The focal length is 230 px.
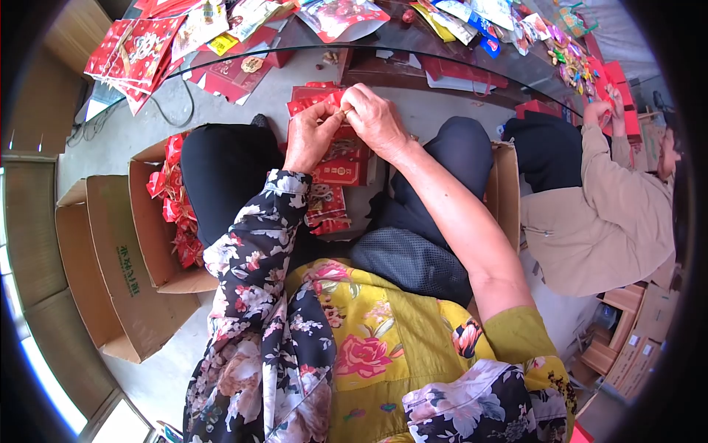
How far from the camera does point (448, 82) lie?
660 mm

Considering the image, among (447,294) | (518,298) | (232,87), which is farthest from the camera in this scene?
(232,87)

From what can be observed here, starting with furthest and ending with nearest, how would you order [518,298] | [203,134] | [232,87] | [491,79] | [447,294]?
[232,87] → [491,79] → [447,294] → [203,134] → [518,298]

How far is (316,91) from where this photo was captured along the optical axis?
0.542m

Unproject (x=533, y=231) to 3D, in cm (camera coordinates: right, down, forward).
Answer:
(58.4, 6.0, 51.6)

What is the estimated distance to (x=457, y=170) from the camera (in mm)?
308

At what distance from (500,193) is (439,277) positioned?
552mm

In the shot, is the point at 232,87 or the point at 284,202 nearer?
the point at 284,202

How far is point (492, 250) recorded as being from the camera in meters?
0.249

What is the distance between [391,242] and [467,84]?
74.4cm

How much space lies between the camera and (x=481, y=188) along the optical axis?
313mm

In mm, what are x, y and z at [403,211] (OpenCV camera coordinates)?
(113, -3, 427)

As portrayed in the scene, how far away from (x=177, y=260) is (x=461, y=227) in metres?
0.764

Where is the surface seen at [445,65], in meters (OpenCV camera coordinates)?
(0.308, -0.448, 0.536)

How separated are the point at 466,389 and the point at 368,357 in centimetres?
11.5

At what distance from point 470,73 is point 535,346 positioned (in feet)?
2.434

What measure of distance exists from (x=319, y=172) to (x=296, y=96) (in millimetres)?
214

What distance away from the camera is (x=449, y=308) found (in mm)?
268

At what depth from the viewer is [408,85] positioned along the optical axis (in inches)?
26.91

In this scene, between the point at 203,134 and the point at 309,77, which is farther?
the point at 309,77

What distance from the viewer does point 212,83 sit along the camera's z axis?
674 millimetres

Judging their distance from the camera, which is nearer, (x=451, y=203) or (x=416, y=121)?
(x=451, y=203)

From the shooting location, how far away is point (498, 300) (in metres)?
0.216
